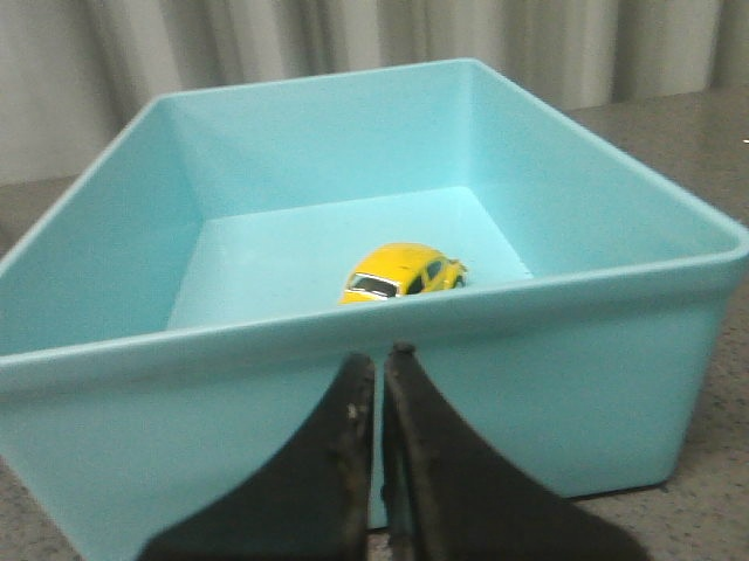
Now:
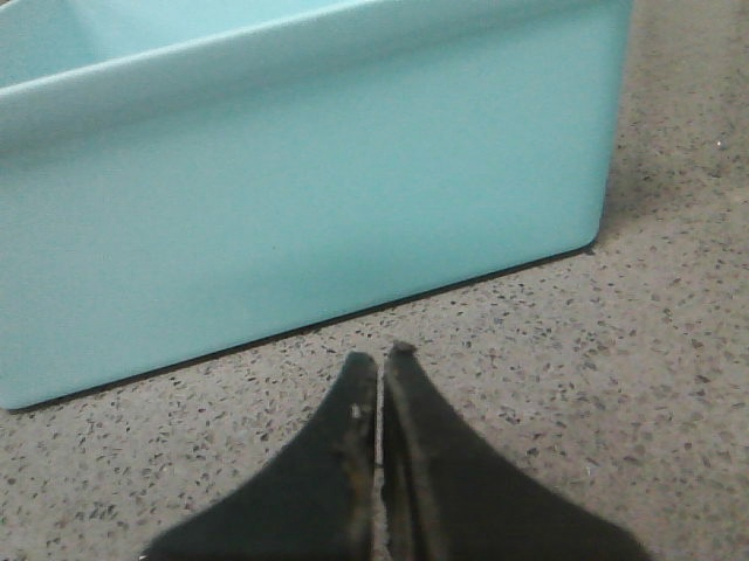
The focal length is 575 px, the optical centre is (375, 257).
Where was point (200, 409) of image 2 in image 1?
out of view
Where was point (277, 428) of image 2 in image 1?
out of view
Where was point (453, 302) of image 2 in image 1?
hidden
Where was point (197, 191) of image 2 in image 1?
hidden
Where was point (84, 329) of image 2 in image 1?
hidden
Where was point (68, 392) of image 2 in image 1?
out of view
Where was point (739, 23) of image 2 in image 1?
out of view
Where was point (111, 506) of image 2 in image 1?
out of view
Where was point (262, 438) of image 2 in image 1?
out of view
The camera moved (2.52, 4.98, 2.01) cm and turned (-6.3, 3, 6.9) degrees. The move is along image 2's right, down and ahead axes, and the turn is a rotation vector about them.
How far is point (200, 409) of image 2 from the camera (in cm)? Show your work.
Match in image 1: out of view, so can't triangulate
Depth by eye ≈ 18.0 cm
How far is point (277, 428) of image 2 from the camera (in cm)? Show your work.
Match in image 1: out of view, so can't triangulate
Depth by eye ≈ 16.9 cm
